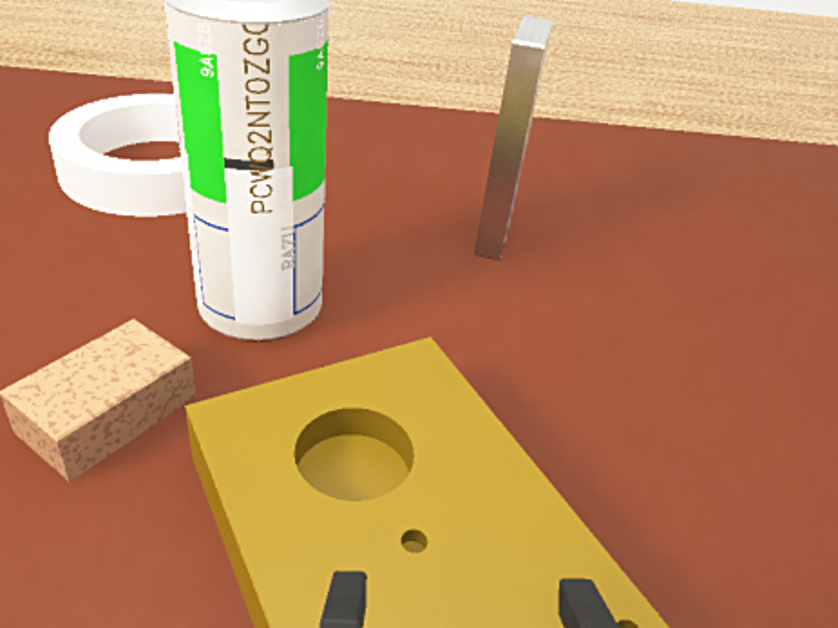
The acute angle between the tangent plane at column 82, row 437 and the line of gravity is 1°.
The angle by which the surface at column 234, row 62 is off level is 90°.
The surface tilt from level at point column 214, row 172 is 90°.
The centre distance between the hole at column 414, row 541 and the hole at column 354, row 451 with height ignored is 3.5 centimetres.
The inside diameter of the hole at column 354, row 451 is 3.7 centimetres.
